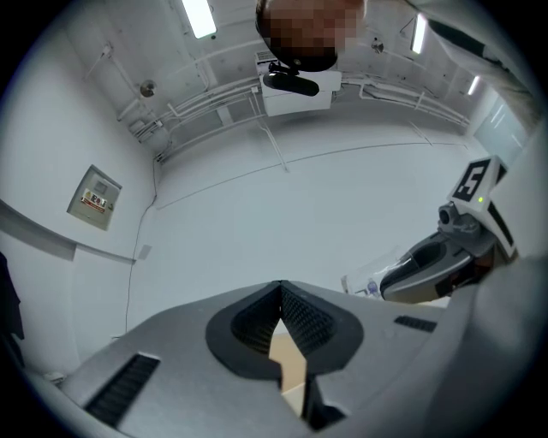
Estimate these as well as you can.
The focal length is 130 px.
Okay, how far behind the point at (x=179, y=293) does the point at (x=176, y=141) sit, in centimeters? Use a full sentence.
Subtracting the depth of the point at (x=179, y=293) from that of the point at (x=176, y=141) gives 59.0cm.

Give me the direct distance from the point at (x=325, y=216) to the point at (x=193, y=278). (Unit: centimeters) Use a full sentence.
The vector from the point at (x=325, y=216) to the point at (x=193, y=278) has a length of 121.8cm.

Say the depth of the point at (x=243, y=117). (Unit: centimeters) Use a full sentence.
Looking through the camera, the point at (x=243, y=117) is about 161.7cm away.

the depth at the point at (x=325, y=216), in centimeters? Use a full sentence.
The camera is separated from the point at (x=325, y=216) by 98.7cm.

How much distance separates the camera from the point at (x=193, y=278), in centimeters? Use a full sentence.
The z-distance from the camera to the point at (x=193, y=278) is 94.1cm.

The point at (x=337, y=207) is how far from the camera, in centimeters? Use a full sentence.
The range from the camera to the point at (x=337, y=207) is 100.4cm.

